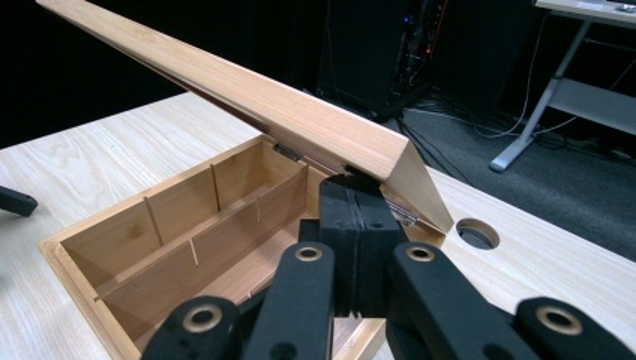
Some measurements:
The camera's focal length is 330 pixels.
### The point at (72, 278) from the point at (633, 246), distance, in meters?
1.751 m.

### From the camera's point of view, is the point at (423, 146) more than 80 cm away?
Yes.

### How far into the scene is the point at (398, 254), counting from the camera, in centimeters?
6.9 cm.

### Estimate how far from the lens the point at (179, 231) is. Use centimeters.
33.0 cm.

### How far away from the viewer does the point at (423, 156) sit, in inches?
65.0 in.

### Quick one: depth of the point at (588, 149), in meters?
1.832 m.

